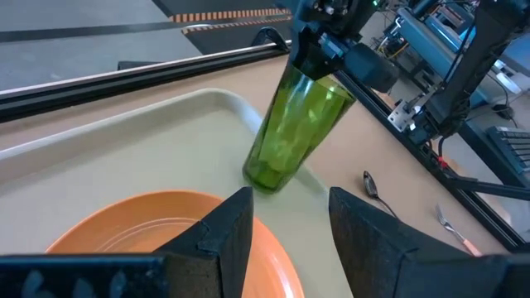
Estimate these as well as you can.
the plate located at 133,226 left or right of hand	left
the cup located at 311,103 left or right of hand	right
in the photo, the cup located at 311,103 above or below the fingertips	above
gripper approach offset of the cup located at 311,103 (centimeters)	19.1
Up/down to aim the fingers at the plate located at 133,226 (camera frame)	down
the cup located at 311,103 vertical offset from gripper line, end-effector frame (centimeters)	up 0.7
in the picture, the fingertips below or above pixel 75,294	above
